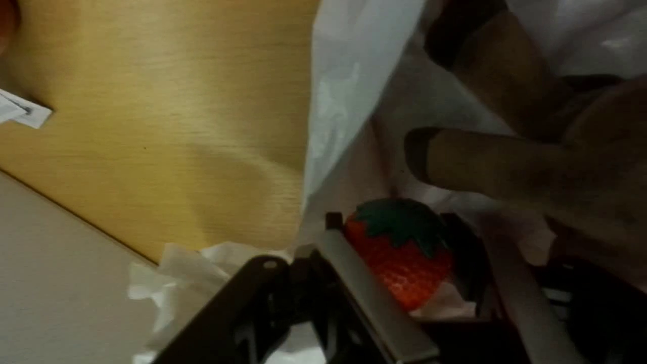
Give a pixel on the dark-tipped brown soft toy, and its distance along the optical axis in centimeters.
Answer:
(555, 166), 11.9 centimeters

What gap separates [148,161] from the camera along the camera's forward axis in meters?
0.28

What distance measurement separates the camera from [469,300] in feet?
0.46

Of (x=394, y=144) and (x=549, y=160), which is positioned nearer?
(x=549, y=160)

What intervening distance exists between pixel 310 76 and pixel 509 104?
10.1cm

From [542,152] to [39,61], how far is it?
0.31 metres

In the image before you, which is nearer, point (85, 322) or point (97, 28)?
point (97, 28)

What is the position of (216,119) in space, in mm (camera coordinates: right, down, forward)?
(-69, -42, 237)

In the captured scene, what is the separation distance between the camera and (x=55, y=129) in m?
0.29

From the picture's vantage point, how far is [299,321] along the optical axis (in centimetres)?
11.6

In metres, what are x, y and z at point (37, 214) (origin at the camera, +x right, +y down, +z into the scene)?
(-0.250, 0.026, 0.324)

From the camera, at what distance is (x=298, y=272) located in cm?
11.9

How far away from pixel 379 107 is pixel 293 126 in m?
0.05

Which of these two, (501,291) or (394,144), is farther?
(394,144)

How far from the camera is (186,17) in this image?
0.21m

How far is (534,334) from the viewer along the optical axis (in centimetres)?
8.0

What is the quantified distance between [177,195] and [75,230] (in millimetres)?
118

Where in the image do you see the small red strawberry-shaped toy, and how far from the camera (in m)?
(400, 258), 0.136 m

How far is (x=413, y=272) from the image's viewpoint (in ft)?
0.45
